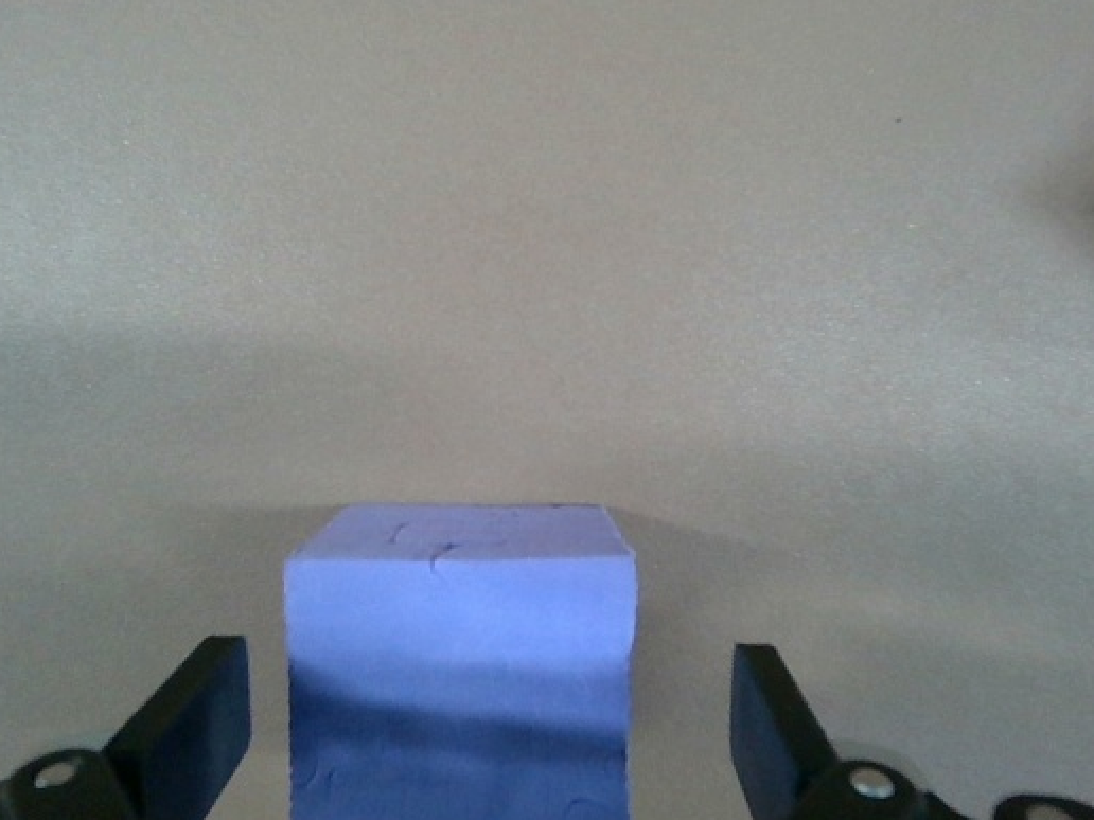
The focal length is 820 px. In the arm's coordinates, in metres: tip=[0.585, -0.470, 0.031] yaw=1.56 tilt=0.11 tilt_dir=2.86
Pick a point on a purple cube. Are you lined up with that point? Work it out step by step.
Purple cube: at (461, 685)
Spot straight below the gripper: (491, 684)
Gap right in the image ≈ -0.004 m
Gap up in the image ≈ 0.008 m
Image right, in the arm's axes = (cos(yaw), sin(yaw)) = (cos(1.56), sin(1.56)) = (0.011, 1.000)
Image up, in the arm's axes = (-sin(yaw), cos(yaw)) = (-1.000, 0.011)
Move = gap right × image right + gap up × image up = -0.004 × (0.011, 1.000) + 0.008 × (-1.000, 0.011) = (-0.008, -0.004) m
Goal = tip + move = (0.585, -0.470) + (-0.008, -0.004) = (0.577, -0.474) m
Length of the move = √((-0.008)² + (-0.004)²) = 0.009 m
Lined up (within 0.02 m)? 0.009 < 0.02, so yes
